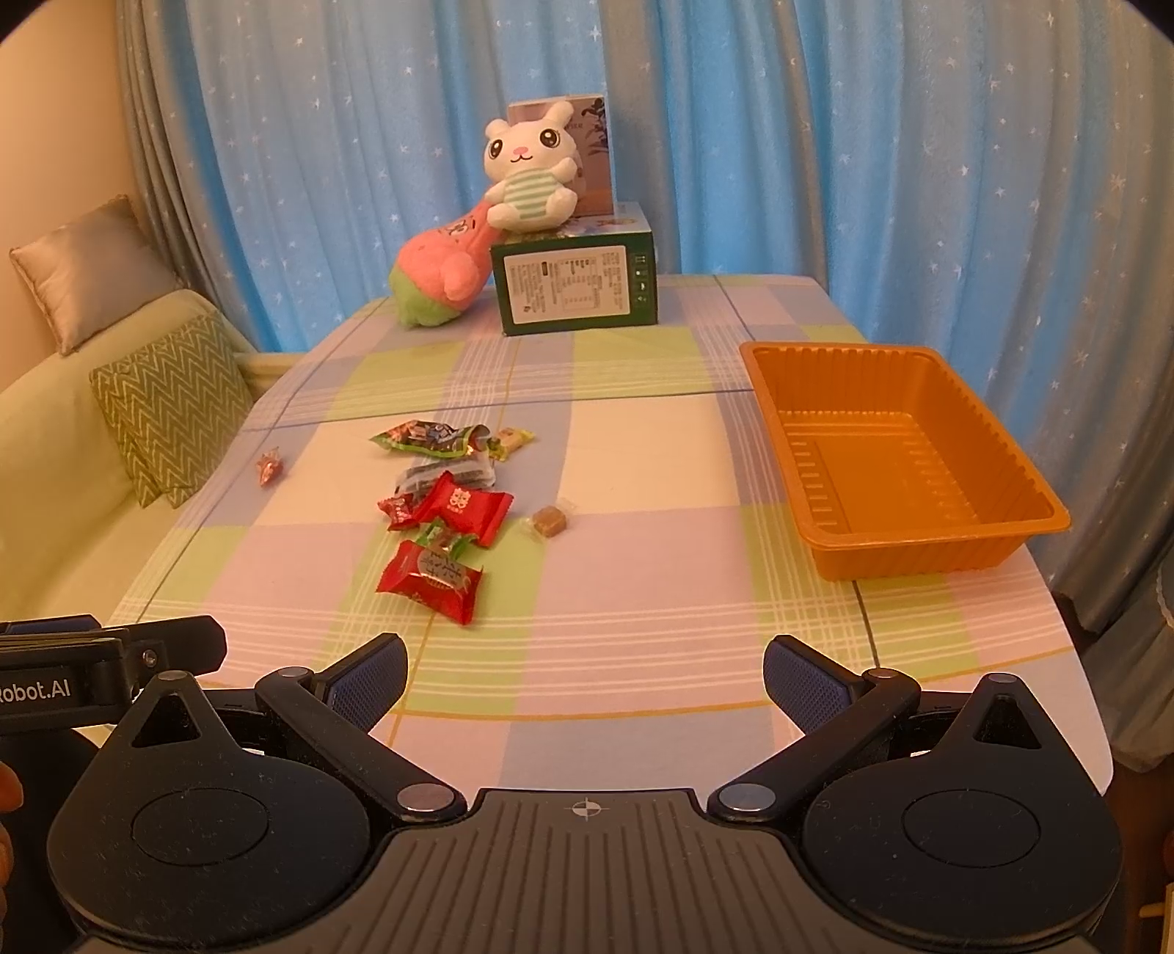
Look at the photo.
Input: Which one would be too big for the other's tight-fitting case, the crinkled red snack packet located at [422, 574] or the orange tray located at [902, 475]?
Options: the orange tray | the crinkled red snack packet
Output: the orange tray
Input: If the photo were rotated a quarter turn clockwise, would the orange tray located at [902, 475] end up nearer the top or bottom?
Options: top | bottom
Output: bottom
Input: Which one is the better candidate to cover up the other by being placed over it, the orange tray located at [902, 475] or the crinkled red snack packet located at [422, 574]?
Options: the orange tray | the crinkled red snack packet
Output: the orange tray
